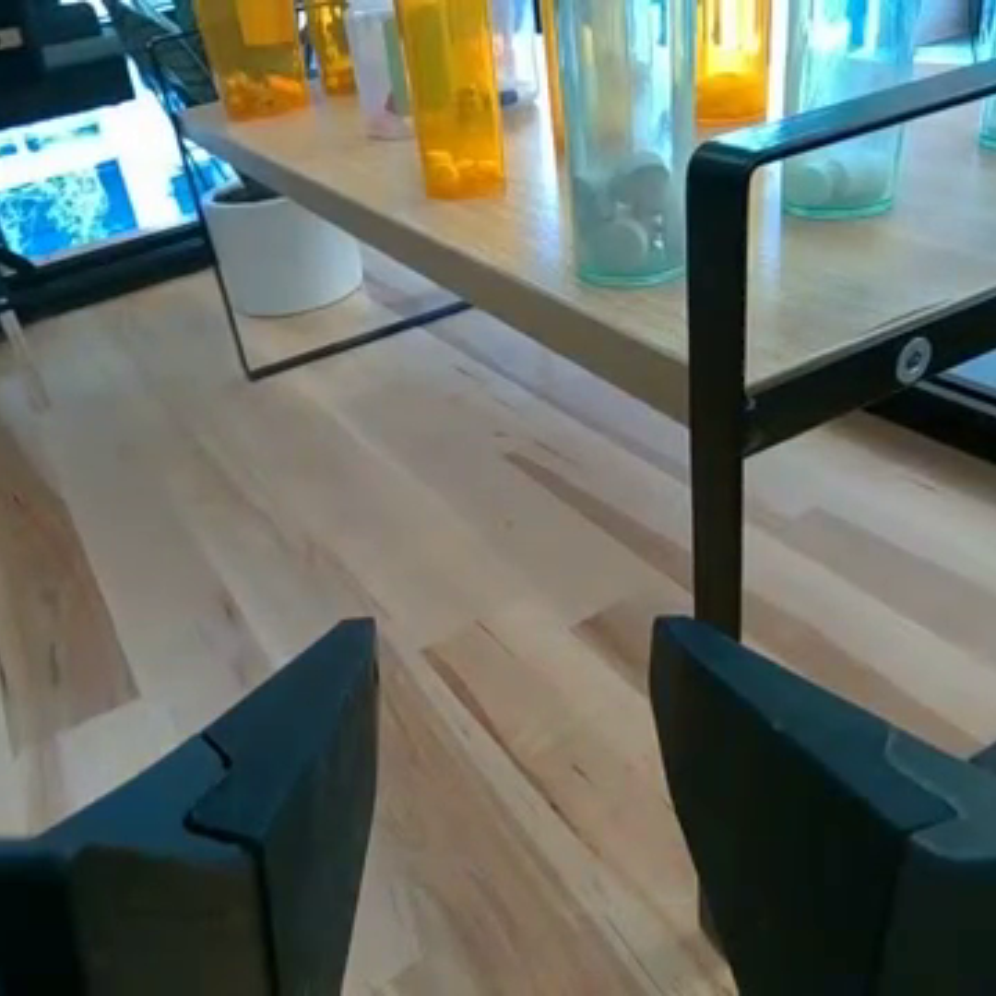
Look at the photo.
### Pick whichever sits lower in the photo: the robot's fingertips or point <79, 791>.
point <79, 791>

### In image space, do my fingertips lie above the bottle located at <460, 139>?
no

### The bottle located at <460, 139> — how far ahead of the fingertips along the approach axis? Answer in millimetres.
152 millimetres

